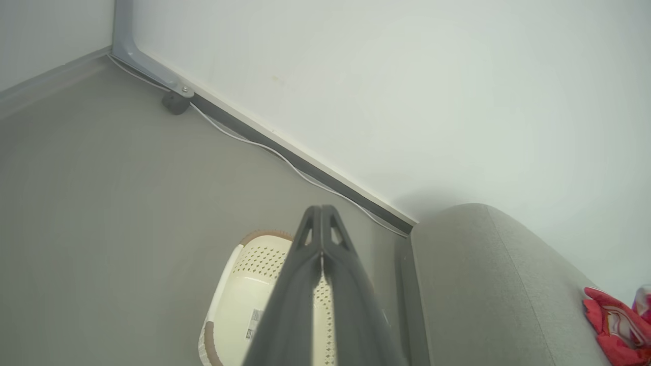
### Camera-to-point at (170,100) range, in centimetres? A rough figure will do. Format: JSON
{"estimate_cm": 62}

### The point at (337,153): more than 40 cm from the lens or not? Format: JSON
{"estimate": true}

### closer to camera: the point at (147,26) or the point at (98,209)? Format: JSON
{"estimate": "point at (98,209)"}

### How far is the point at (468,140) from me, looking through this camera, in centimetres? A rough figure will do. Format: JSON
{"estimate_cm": 68}

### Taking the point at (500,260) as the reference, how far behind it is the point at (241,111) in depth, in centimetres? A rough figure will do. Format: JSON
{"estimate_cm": 19}

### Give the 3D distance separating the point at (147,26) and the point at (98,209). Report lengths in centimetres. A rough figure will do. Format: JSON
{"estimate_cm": 47}

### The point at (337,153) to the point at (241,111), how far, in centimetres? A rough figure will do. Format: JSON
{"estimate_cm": 31}

